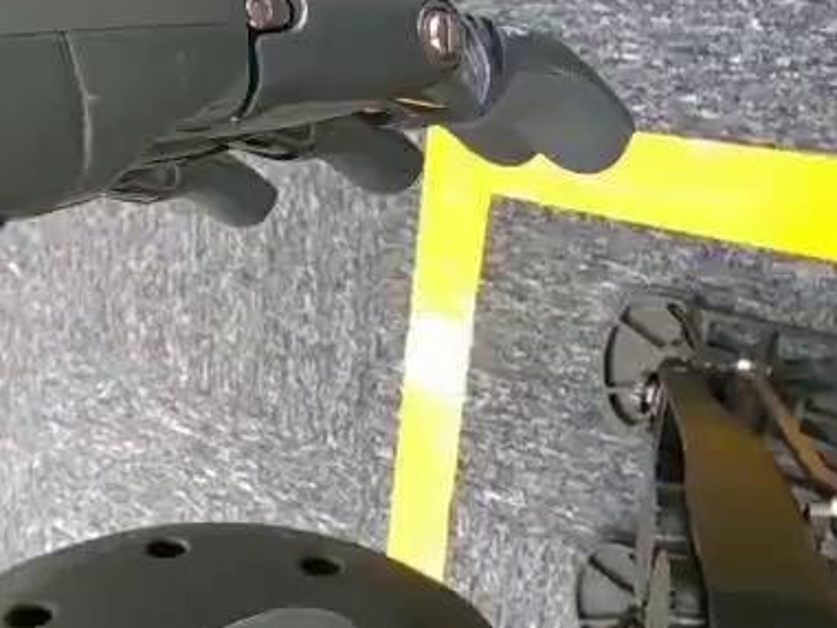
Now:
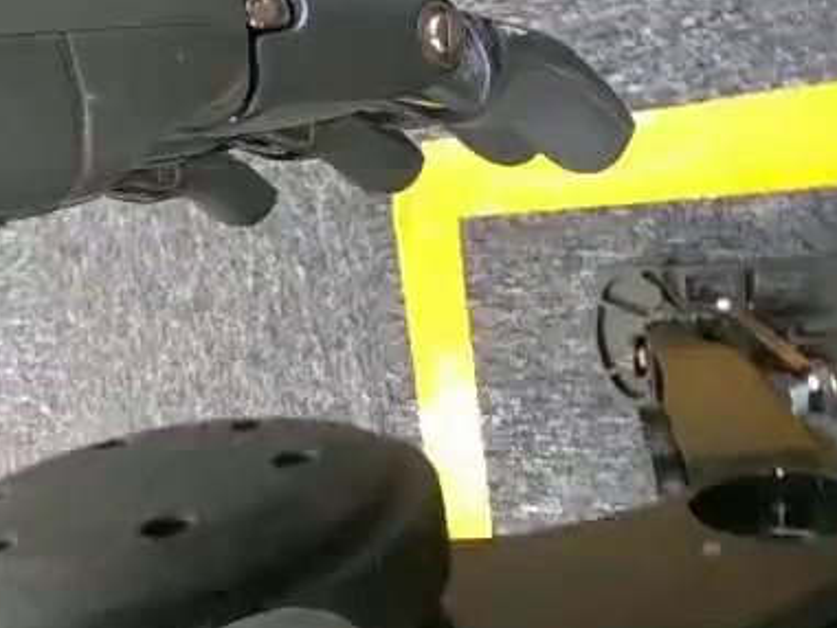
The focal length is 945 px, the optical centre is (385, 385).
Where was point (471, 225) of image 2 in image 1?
[502, 204]
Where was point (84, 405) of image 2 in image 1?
[57, 274]
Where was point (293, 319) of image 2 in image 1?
[295, 249]
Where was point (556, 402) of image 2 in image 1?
[546, 403]
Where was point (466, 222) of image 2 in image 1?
[498, 200]
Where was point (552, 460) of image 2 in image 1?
[527, 455]
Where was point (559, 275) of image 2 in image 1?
[580, 279]
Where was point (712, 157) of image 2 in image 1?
[769, 207]
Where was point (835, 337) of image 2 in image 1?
out of view
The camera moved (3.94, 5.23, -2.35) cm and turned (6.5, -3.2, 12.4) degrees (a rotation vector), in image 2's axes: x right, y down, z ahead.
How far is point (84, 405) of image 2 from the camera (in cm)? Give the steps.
Match in image 1: (57, 274)
Lens distortion: small
Without the rotation = (57, 274) rotated by (-6.5, 3.2, -12.4) degrees = (111, 448)
Shift in y = 448 − 405 = 43 px
Pixels from centre = 448 − 385 = 63 px
Depth = (focal length × move down − pixels from centre × move ahead) / shift = (945 × 5.23 − 63 × (-2.35)) / 43 = (4942.35 − (-148.05)) / 43 = 5090.4 / 43 = 118.4 cm
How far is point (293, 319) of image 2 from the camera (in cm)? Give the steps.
Match in image 1: (295, 249)
Lens distortion: small
Without the rotation = (295, 249) rotated by (-6.5, 3.2, -12.4) degrees = (333, 373)
Shift in y = 373 − 319 = 54 px
Pixels from centre = 373 − 385 = -12 px
Depth = (focal length × move down − pixels from centre × move ahead) / shift = (945 × 5.23 − (-12) × (-2.35)) / 54 = (4942.35 − 28.2) / 54 = 4914.15 / 54 = 91.0 cm
